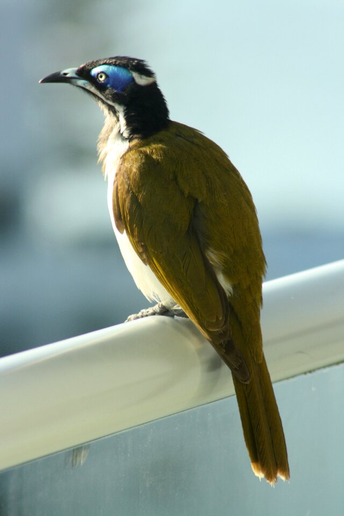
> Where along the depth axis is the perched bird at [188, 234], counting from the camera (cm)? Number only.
62.6
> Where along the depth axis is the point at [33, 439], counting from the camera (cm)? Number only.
43.9
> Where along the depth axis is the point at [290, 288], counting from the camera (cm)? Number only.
52.3
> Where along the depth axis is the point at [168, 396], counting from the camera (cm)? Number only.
47.7
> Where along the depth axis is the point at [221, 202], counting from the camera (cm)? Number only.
63.7
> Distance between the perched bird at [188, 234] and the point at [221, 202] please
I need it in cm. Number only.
2.8
